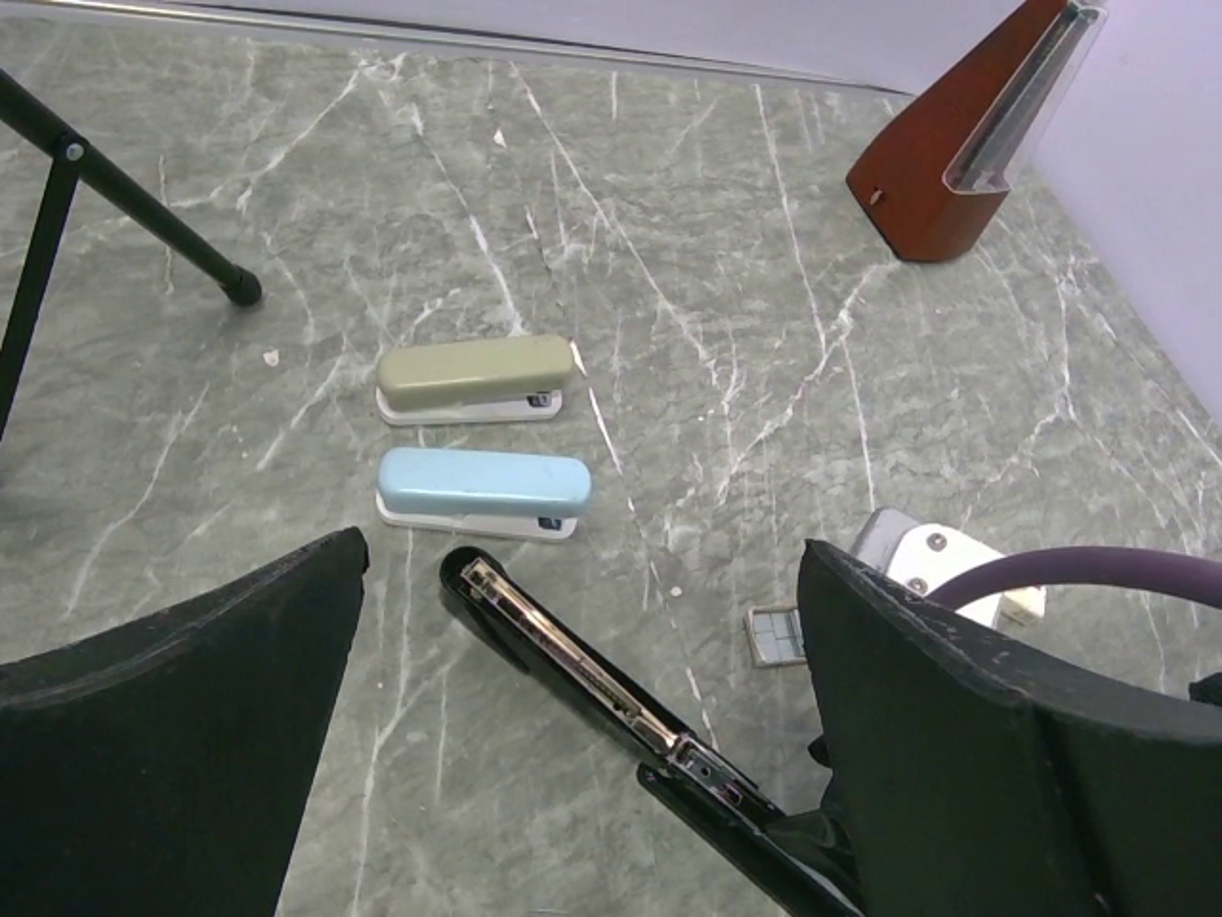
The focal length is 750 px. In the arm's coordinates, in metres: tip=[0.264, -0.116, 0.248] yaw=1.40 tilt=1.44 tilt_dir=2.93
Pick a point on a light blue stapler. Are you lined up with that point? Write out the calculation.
Light blue stapler: at (506, 495)
Spot straight below the gripper: (429, 757)
Error right in the image ≈ 0.017 m
Error up in the image ≈ 0.115 m
Image right, in the arm's axes = (cos(yaw), sin(yaw)) = (cos(1.40), sin(1.40)) = (0.170, 0.985)
Image up, in the arm's axes = (-sin(yaw), cos(yaw)) = (-0.985, 0.170)
Move = error right · image right + error up · image up = 0.017 · (0.170, 0.985) + 0.115 · (-0.985, 0.170) = (-0.110, 0.036) m
Target = tip + move = (0.264, -0.116) + (-0.110, 0.036) = (0.154, -0.080) m
Length of the move = √((-0.110)² + 0.036²) = 0.116 m
Lined up (within 0.02 m)? 0.116 ≥ 0.02, so no
